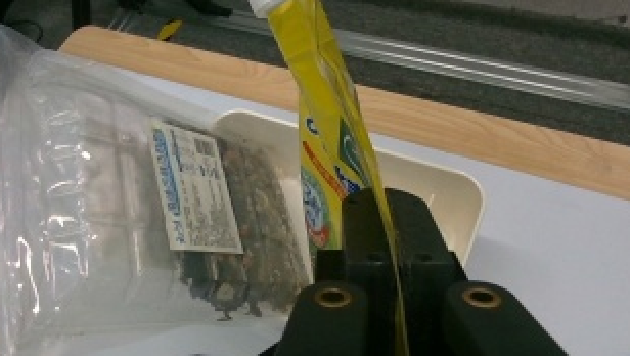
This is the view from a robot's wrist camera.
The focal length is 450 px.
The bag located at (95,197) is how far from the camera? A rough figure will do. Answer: 10in
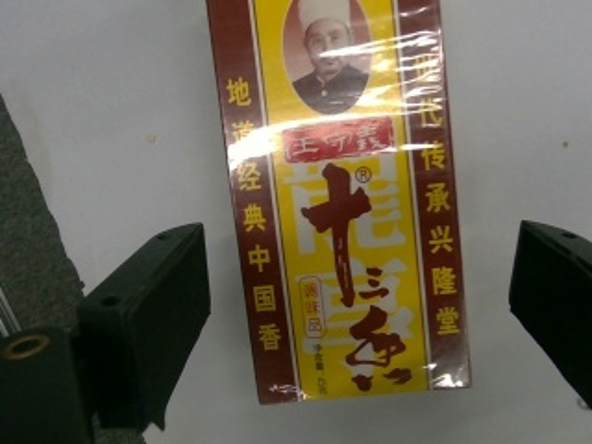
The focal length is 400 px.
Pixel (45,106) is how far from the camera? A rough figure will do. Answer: 5in
